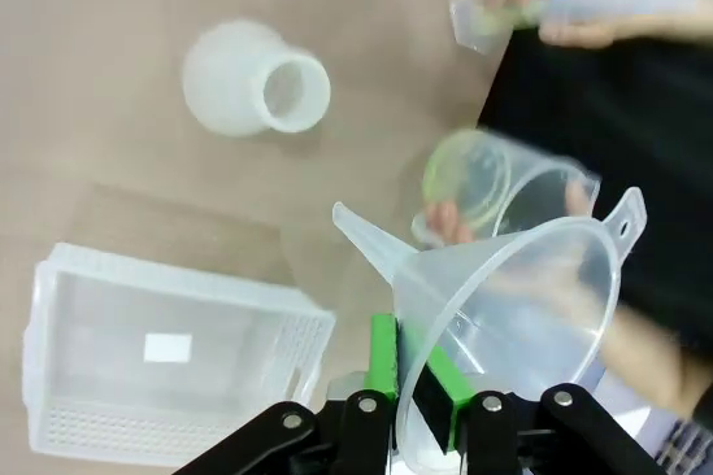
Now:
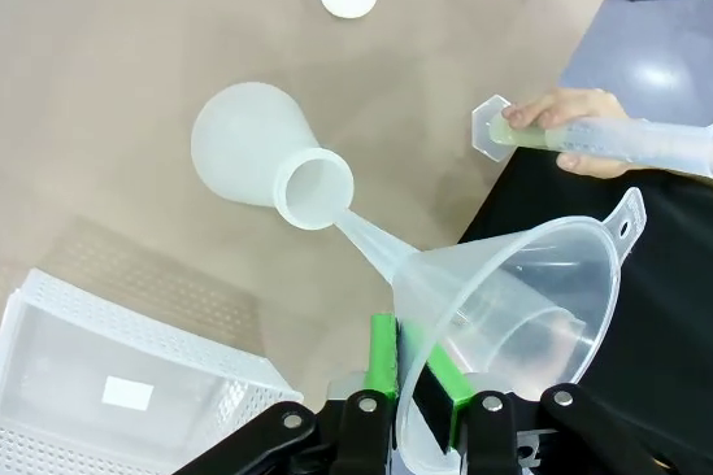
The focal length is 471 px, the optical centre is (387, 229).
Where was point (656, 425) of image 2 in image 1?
[694, 293]
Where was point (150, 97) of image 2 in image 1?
[137, 56]
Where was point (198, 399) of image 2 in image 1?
[238, 341]
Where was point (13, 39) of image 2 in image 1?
[0, 35]
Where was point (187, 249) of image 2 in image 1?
[200, 192]
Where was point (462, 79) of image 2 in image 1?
out of view
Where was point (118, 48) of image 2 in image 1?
[99, 18]
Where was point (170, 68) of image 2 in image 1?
[151, 25]
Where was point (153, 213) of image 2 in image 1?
[161, 163]
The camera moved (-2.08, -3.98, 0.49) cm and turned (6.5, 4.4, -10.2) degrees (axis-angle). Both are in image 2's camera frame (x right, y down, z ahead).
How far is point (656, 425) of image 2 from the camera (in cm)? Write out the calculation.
In image 1: (694, 293)
Lens distortion: too large to triangulate
Depth: about 37.9 cm
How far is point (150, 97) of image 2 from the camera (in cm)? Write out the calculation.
In image 1: (137, 56)
Lens distortion: too large to triangulate
Depth: about 34.3 cm
